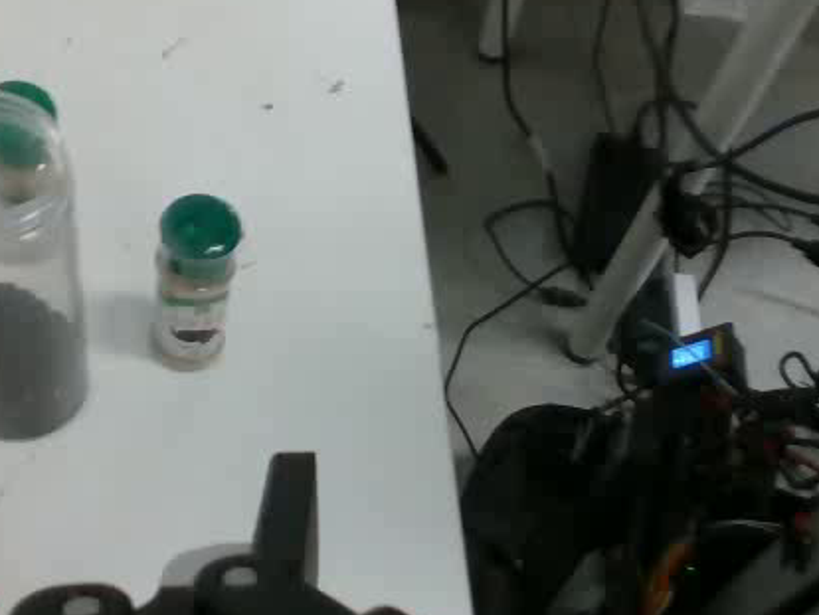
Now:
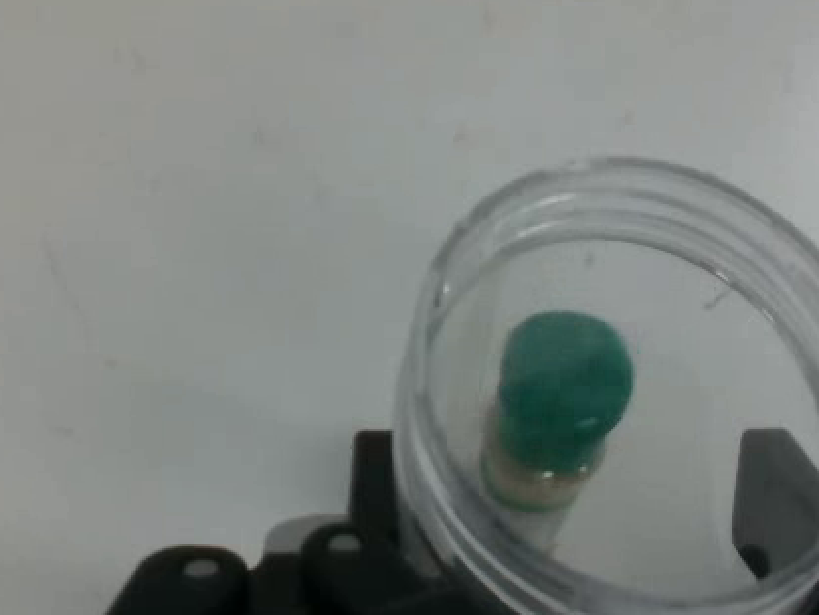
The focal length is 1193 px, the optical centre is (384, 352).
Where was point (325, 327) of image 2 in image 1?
out of view
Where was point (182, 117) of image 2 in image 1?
out of view
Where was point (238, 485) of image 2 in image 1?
out of view
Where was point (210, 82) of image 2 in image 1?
out of view
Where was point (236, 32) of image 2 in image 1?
out of view
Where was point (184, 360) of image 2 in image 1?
out of view
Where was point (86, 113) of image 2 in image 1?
out of view
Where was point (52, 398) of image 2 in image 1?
out of view
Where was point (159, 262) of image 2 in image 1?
out of view
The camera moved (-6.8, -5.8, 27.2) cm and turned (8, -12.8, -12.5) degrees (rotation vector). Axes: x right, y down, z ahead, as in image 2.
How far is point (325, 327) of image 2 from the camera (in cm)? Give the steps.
In image 1: out of view, so can't triangulate
Estimated depth ≈ 43.7 cm
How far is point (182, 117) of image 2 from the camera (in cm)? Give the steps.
In image 1: out of view, so can't triangulate
Estimated depth ≈ 49.1 cm
